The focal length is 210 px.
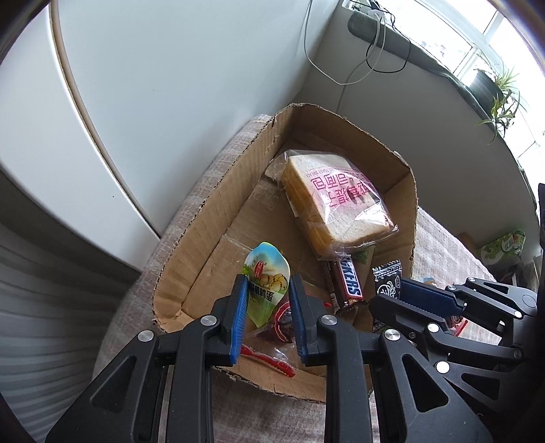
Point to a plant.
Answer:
[501, 89]

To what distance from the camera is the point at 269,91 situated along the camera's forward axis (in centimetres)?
29.6

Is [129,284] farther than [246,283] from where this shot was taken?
Yes

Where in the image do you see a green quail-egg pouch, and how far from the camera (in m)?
[267,273], 0.111 m

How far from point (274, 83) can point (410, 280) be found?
338 mm

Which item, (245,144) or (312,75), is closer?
(245,144)

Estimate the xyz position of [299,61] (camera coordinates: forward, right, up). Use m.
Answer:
(0.334, 0.064, 0.344)

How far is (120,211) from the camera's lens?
0.111 meters

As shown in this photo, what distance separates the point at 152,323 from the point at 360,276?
0.208 metres

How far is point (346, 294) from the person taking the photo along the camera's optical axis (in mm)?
167

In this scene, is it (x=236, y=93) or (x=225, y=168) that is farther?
(x=225, y=168)

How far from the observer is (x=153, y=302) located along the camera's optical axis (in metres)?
0.102

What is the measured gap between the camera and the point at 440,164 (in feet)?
1.705

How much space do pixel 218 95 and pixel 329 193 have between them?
13.8 centimetres

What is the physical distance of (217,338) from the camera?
72 millimetres

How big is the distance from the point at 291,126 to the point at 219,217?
149 millimetres

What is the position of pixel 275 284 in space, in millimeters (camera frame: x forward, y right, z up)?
(108, 4, -31)

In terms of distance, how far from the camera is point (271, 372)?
4.98 inches

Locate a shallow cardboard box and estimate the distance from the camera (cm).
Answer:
(211, 222), 15.4 cm

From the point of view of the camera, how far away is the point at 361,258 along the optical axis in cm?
21.0
